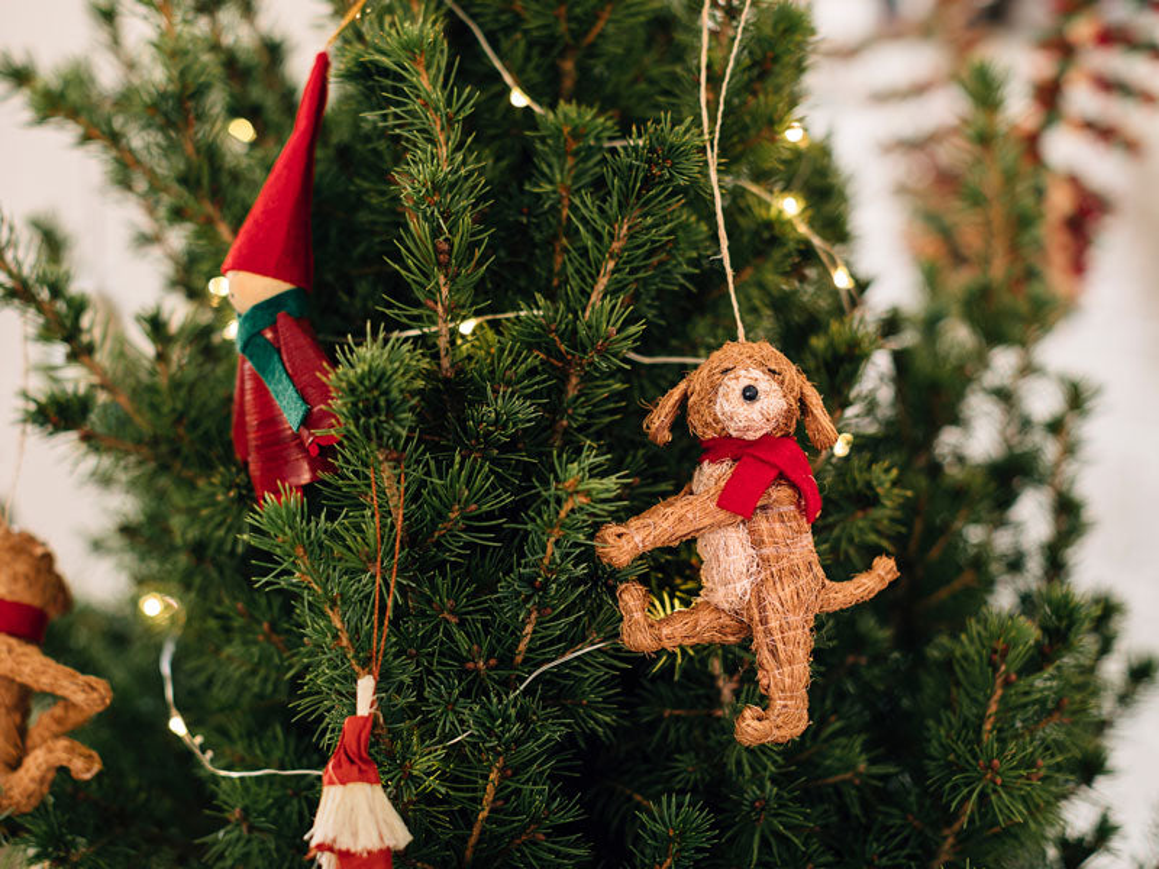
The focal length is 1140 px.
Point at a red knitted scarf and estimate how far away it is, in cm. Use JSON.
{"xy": [761, 471], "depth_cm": 31.7}
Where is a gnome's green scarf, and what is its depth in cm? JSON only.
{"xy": [270, 352], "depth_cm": 33.7}
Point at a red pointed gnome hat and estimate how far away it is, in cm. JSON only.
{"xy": [286, 200], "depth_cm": 33.9}
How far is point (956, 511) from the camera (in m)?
0.453
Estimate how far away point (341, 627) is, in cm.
30.7
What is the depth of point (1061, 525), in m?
0.479
